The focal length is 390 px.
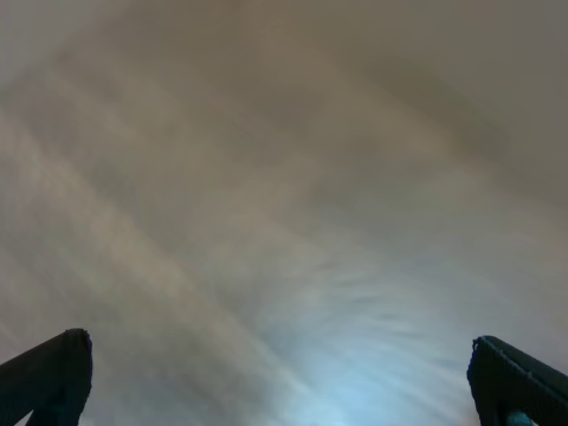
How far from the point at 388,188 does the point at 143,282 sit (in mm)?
311

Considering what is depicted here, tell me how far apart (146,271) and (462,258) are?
368 millimetres

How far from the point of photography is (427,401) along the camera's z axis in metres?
0.398

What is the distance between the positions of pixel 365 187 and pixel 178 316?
268 millimetres

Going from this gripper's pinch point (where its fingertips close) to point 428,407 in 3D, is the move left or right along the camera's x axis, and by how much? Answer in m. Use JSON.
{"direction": "right", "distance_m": 0.152}

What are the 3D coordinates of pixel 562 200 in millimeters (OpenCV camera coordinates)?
(364, -16, 496)

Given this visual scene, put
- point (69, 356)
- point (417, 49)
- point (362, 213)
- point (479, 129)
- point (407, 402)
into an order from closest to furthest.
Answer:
1. point (69, 356)
2. point (407, 402)
3. point (362, 213)
4. point (479, 129)
5. point (417, 49)

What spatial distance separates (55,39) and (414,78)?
50.4cm

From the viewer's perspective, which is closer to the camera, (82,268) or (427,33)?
(82,268)

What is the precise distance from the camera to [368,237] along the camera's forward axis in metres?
0.459

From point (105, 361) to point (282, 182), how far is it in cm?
27.4

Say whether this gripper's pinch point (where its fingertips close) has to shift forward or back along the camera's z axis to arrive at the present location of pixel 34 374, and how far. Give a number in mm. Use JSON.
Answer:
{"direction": "back", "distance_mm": 22}

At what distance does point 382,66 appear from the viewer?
54.7cm

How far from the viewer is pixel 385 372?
1.329ft

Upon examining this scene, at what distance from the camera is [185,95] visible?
20.17 inches

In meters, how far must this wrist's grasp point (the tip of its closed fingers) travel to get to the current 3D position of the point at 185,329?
0.339

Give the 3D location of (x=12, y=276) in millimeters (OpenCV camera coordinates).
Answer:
(-293, 68, 412)

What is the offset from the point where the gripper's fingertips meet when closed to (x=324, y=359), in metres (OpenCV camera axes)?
(0.044, 0.121, 0.310)

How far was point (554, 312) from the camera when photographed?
44.4cm

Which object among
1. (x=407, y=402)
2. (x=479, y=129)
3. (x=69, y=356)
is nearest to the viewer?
(x=69, y=356)

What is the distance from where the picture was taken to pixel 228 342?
1.324 feet

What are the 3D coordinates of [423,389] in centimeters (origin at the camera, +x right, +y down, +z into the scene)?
(14.7, 18.7, 40.2)

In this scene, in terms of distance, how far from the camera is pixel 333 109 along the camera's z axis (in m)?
0.522

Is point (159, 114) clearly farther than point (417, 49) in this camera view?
No

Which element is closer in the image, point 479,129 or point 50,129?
point 50,129

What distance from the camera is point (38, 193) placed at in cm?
44.8

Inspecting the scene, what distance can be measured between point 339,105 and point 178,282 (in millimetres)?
311
